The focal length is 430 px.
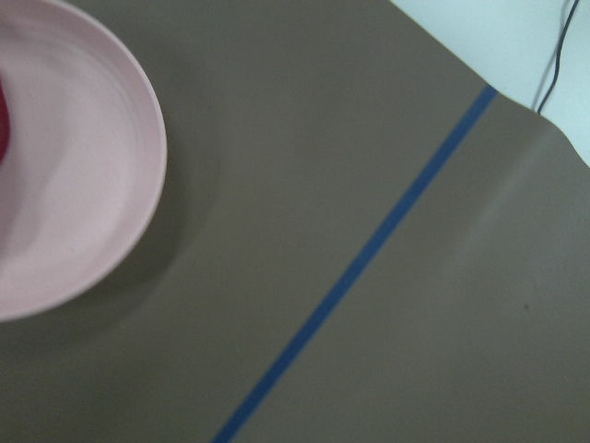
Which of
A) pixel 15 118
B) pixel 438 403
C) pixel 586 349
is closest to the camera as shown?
pixel 15 118

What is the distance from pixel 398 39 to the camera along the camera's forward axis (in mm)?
306

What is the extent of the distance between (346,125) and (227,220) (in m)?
0.10

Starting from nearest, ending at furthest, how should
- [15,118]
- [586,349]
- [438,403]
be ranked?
[15,118]
[438,403]
[586,349]

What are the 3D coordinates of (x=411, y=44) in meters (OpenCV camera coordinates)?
(0.084, -0.128, 0.308)

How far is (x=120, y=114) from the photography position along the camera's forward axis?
0.27 metres

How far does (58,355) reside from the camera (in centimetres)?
26.7

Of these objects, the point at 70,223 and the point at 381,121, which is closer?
the point at 70,223

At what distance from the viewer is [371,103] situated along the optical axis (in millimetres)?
301

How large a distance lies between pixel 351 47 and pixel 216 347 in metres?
0.23

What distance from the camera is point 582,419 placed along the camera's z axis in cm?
31.5

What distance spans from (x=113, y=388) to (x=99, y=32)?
220mm

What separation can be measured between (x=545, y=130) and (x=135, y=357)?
338mm

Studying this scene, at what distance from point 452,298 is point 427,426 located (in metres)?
0.09

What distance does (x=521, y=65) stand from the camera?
35.5cm

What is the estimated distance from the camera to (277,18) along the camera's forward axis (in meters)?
0.29

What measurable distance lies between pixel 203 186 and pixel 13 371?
0.16 meters

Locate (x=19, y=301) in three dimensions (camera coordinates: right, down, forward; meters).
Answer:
(-0.164, 0.046, 0.254)

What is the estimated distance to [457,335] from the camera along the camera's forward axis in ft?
0.99

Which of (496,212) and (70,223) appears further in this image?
(496,212)

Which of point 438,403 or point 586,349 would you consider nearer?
point 438,403

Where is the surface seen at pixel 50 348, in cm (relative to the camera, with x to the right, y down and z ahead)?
(-15.3, 7.8, 26.7)

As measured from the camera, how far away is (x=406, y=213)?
0.30m
